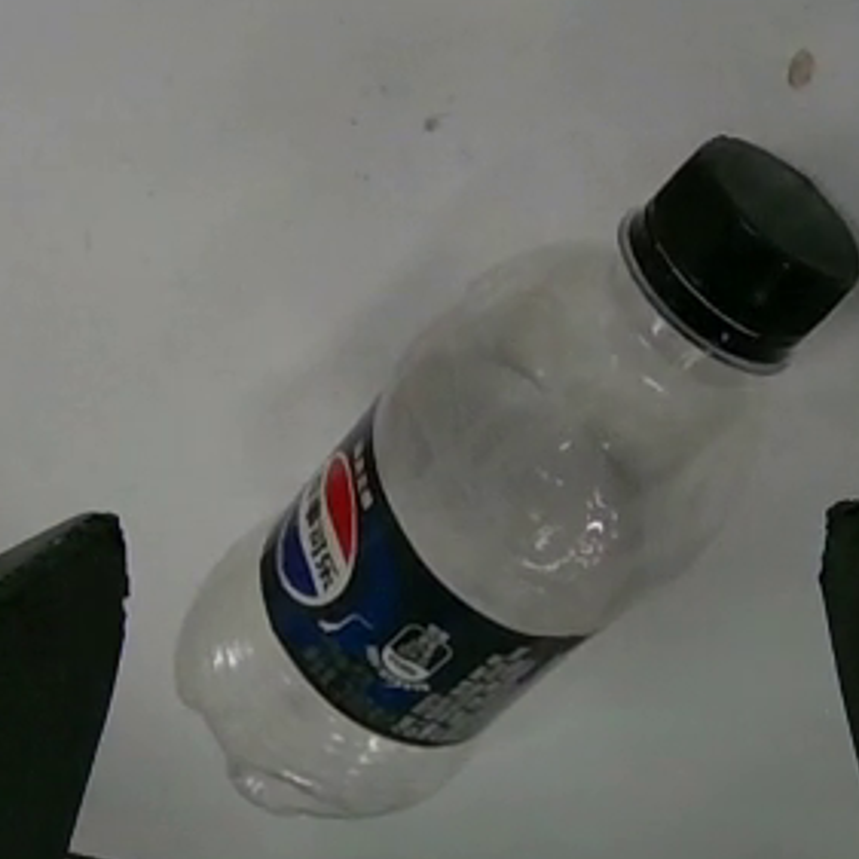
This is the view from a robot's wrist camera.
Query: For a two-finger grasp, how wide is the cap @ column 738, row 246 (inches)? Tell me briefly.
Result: Roughly 1.1 inches.
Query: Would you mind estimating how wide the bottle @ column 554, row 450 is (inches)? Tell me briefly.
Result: Approximately 2.1 inches.
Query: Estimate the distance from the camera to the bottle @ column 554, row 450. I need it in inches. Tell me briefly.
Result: 7.1 inches, roughly.
